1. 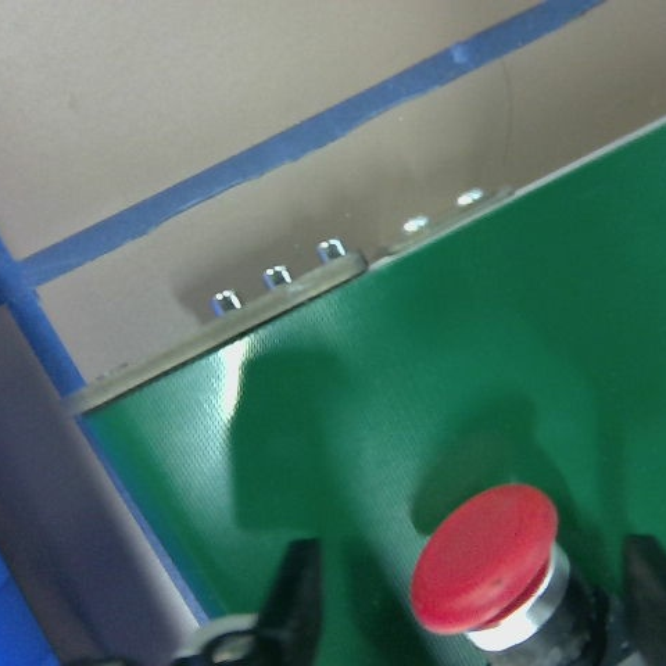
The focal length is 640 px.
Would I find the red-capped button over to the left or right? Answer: right
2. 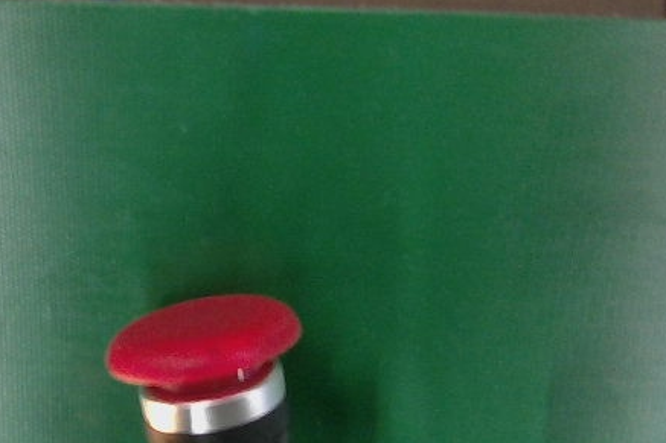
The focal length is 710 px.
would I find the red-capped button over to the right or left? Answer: left
